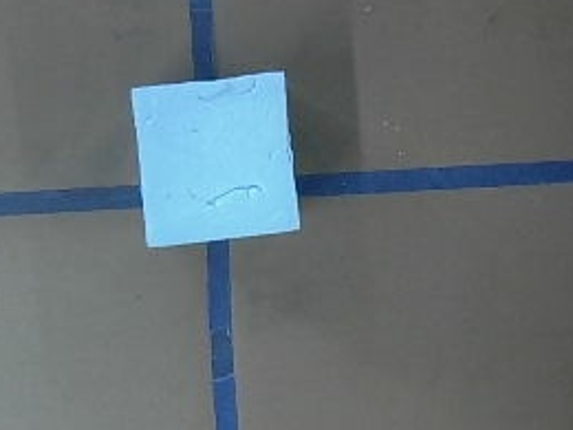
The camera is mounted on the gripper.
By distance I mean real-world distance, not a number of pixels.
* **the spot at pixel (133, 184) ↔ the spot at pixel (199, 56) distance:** 6 cm.
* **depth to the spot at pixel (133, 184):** 45 cm.
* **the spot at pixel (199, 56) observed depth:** 45 cm.
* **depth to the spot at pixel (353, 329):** 46 cm.
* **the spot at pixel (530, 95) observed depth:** 46 cm.
